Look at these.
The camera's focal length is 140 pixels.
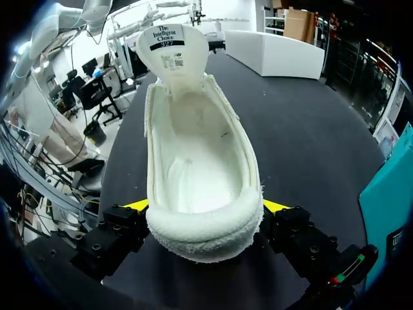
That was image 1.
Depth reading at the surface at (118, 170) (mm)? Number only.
193
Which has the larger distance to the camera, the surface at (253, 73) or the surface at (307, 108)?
surface at (253, 73)
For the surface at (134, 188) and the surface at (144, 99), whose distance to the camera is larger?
surface at (144, 99)
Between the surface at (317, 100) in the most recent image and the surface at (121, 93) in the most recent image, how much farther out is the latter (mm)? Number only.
1213
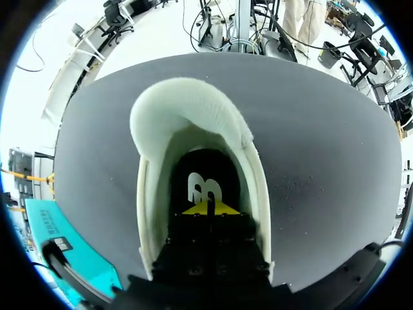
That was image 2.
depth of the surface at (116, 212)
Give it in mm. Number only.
157
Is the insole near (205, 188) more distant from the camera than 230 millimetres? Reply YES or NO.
NO
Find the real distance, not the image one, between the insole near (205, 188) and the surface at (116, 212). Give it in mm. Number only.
159
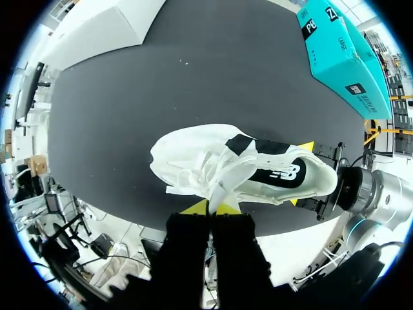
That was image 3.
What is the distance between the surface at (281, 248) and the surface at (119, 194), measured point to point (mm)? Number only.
1630
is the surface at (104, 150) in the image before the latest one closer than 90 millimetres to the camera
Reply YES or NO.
NO
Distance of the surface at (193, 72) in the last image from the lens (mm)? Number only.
219
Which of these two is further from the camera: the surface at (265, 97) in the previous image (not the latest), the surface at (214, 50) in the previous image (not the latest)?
surface at (214, 50) in the previous image (not the latest)
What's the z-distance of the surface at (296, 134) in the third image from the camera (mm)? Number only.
242
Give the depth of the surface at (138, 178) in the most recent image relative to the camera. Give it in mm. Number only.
237
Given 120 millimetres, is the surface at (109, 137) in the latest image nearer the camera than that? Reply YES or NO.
NO
